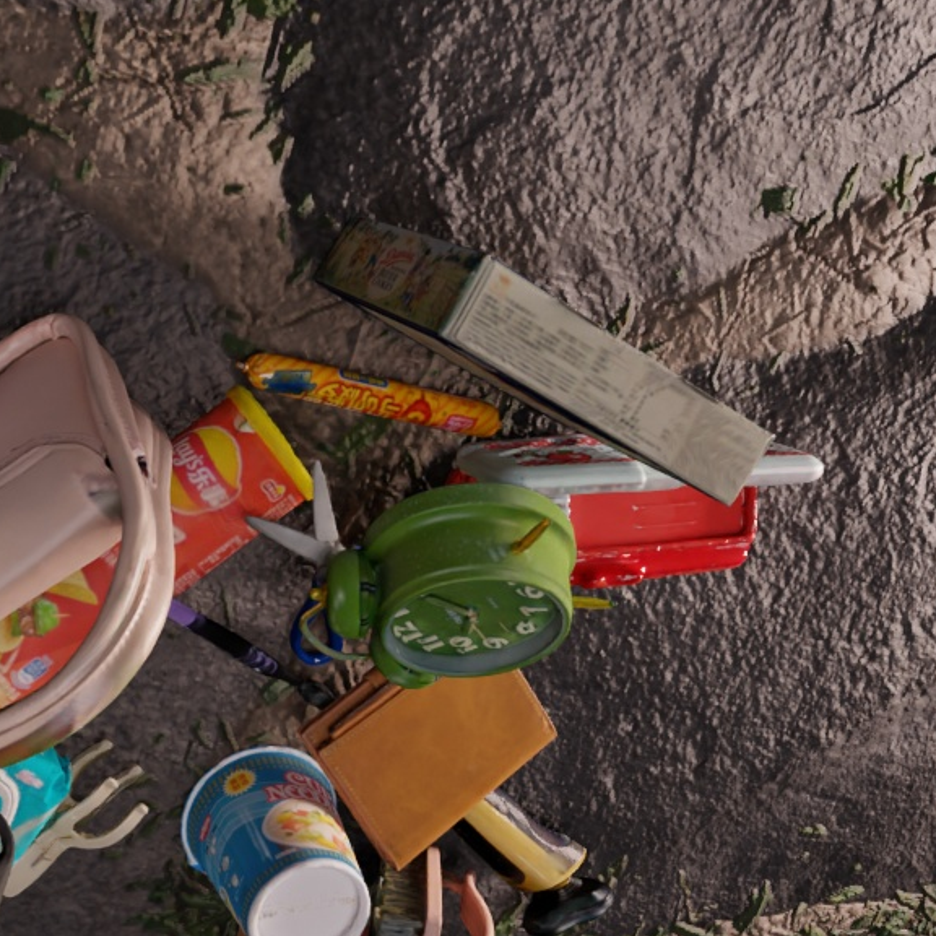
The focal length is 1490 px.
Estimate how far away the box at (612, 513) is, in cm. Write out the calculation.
Opposite edges: (452, 463), (817, 480)
Physical size ≈ 20.9 cm
Size in the image = √((817 - 452)² + (480 - 463)²) = 365 px
Distance = focal length × physical size / size in the image = 1490 × 20.9 / 365 = 85.3 cm
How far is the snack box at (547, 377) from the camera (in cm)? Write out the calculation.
Opposite edges: (341, 235), (755, 470)
Physical size ≈ 23.9 cm
Size in the image = √((755 - 341)² + (470 - 235)²) = 476 px
Distance = focal length × physical size / size in the image = 1490 × 23.9 / 476 = 74.8 cm
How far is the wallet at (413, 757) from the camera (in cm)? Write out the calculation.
Opposite edges: (352, 816), (522, 672)
Physical size ≈ 13.1 cm
Size in the image = √((522 - 352)² + (816 - 672)²) = 223 px
Distance = focal length × physical size / size in the image = 1490 × 13.1 / 223 = 87.5 cm
